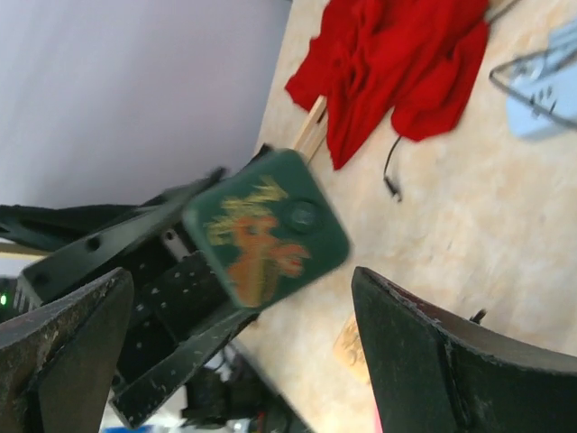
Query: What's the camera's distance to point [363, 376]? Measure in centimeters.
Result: 37.3cm
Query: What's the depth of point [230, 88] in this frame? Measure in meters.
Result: 0.836m
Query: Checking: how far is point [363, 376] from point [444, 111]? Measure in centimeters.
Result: 29.7cm
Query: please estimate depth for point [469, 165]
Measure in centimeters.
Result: 42.8cm
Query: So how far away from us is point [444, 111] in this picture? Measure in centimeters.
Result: 45.1cm
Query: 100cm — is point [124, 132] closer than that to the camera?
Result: yes
